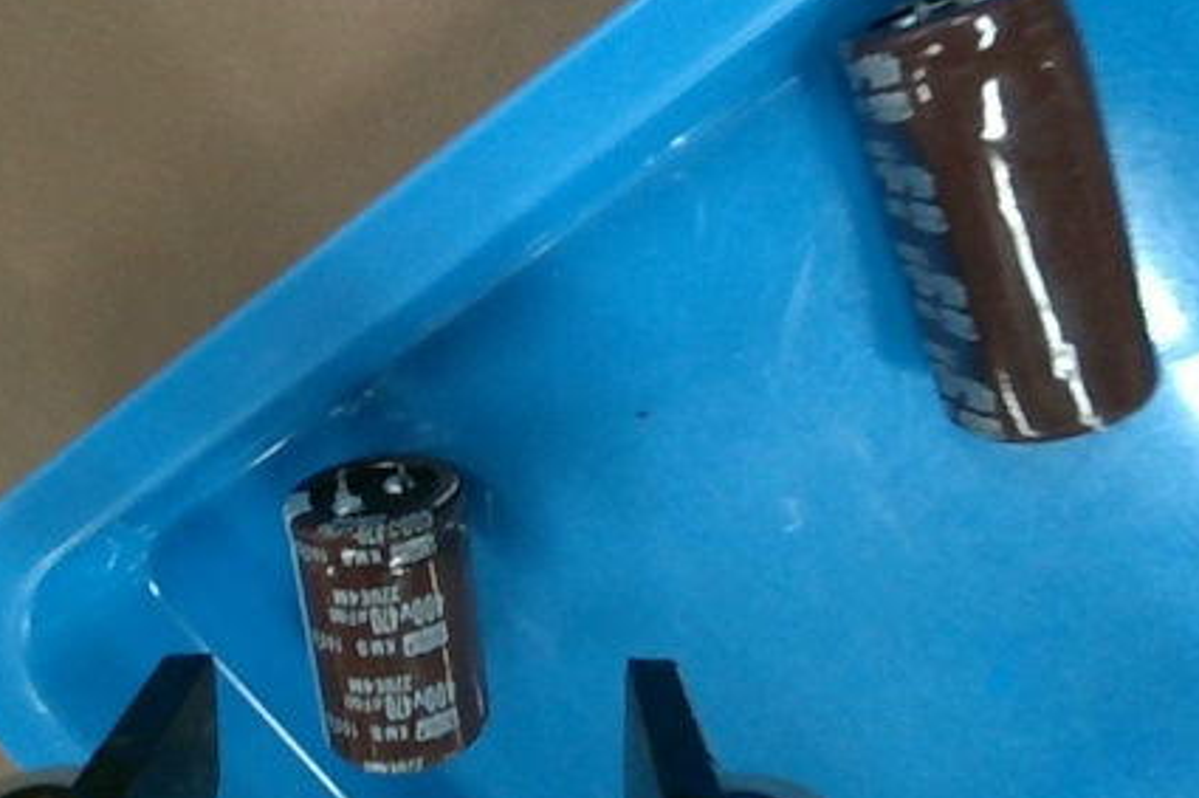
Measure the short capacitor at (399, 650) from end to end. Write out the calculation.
True size ≈ 5.2 cm
Edges: (367, 459), (420, 771)
Apparent size = √((420 - 367)² + (771 - 459)²) = 316 px
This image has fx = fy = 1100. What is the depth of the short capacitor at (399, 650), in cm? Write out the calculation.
Depth = focal length · true size / apparent size = 1100 · 5.2 / 316 = 18.1 cm
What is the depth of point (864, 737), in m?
0.203
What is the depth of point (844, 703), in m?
0.201
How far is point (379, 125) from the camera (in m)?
0.181
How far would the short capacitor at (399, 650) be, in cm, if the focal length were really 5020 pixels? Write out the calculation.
Depth = focal length · true size / apparent size = 5020 · 5.2 / 316 = 82.6 cm
